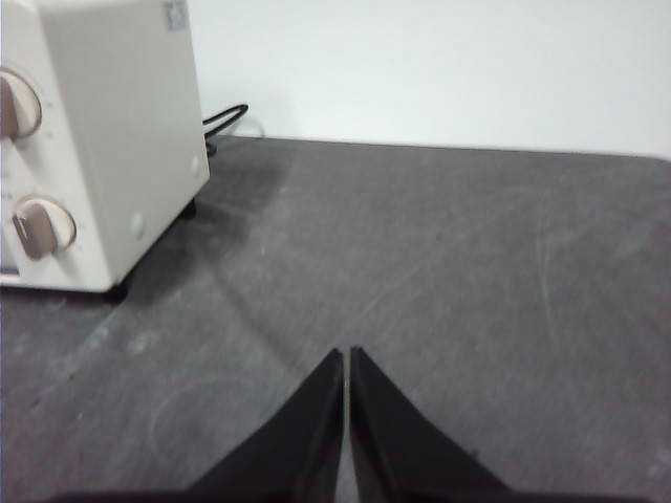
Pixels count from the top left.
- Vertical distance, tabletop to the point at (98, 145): 121 millimeters
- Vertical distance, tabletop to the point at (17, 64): 170 millimeters
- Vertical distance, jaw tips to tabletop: 128 millimeters
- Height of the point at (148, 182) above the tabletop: 76 millimeters
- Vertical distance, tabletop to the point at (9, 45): 180 millimeters
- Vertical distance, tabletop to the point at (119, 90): 145 millimeters
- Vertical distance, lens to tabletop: 216 millimeters
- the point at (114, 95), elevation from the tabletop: 143 millimeters
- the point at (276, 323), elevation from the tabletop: 0 millimeters
